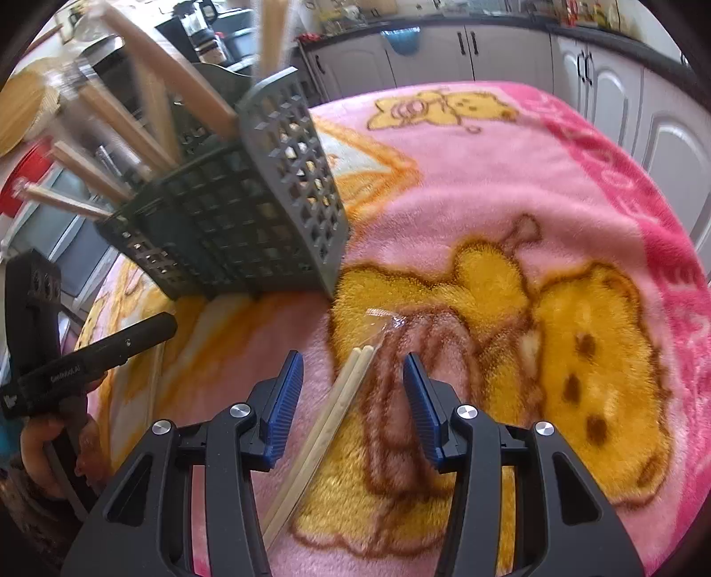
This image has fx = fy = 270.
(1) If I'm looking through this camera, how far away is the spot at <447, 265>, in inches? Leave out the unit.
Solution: 6.0
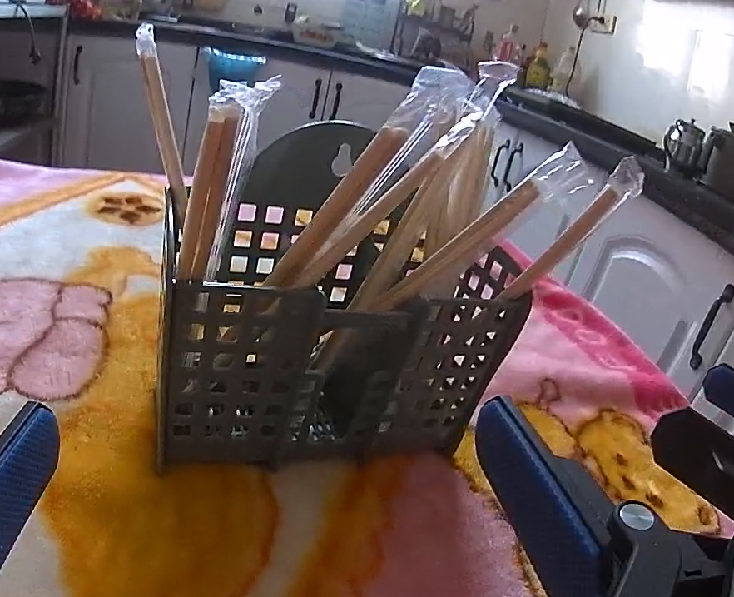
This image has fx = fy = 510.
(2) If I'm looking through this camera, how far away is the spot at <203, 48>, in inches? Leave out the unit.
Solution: 51.9
